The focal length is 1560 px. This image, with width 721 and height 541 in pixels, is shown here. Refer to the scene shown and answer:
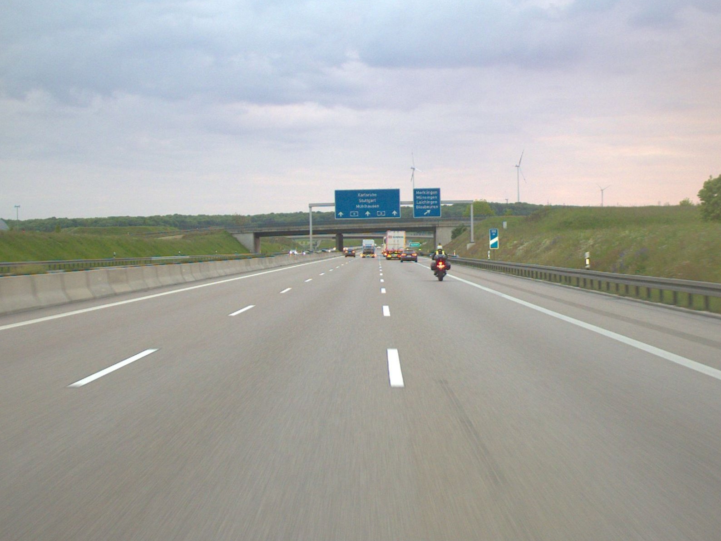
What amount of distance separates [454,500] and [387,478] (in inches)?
36.4

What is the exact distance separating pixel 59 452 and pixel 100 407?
3.38 m

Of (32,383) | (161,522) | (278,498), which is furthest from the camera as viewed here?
(32,383)

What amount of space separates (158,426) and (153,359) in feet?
24.5

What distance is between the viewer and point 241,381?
17.5 m

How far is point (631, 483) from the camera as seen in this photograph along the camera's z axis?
400 inches

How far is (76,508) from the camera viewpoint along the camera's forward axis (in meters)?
9.12

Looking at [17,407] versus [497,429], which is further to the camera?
[17,407]

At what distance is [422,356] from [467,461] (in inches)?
419

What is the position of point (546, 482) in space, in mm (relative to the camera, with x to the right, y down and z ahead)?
(1216, 1373, 10137)

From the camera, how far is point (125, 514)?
8.92 m

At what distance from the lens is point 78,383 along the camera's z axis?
1733 cm

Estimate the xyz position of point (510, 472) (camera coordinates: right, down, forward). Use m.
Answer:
(1.04, 1.40, 10.80)

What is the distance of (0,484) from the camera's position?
32.9ft

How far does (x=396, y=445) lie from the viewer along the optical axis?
12049 mm

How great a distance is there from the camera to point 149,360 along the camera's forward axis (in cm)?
2079

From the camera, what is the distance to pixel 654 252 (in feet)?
222

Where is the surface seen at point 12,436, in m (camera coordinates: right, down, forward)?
(-2.80, 1.32, 12.53)

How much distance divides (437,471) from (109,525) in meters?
2.89

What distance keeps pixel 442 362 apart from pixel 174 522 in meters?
12.2

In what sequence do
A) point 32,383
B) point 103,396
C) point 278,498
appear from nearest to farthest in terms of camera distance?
1. point 278,498
2. point 103,396
3. point 32,383

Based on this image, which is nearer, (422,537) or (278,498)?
(422,537)

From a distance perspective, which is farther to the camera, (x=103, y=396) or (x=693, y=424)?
(x=103, y=396)
